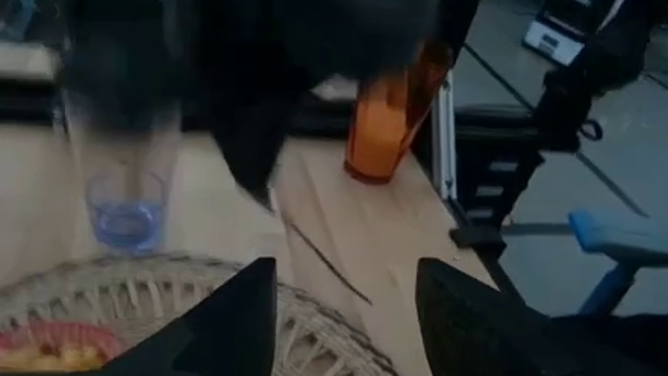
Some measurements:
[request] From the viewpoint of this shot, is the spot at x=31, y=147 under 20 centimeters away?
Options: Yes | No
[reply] No
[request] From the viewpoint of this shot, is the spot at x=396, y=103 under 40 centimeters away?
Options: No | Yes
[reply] No
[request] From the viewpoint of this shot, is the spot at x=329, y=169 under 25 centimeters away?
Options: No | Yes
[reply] No
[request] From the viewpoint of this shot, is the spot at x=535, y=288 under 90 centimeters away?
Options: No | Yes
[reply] No
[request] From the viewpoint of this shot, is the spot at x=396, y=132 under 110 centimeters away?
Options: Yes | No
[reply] Yes
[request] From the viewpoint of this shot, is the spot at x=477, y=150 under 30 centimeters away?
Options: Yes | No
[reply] No
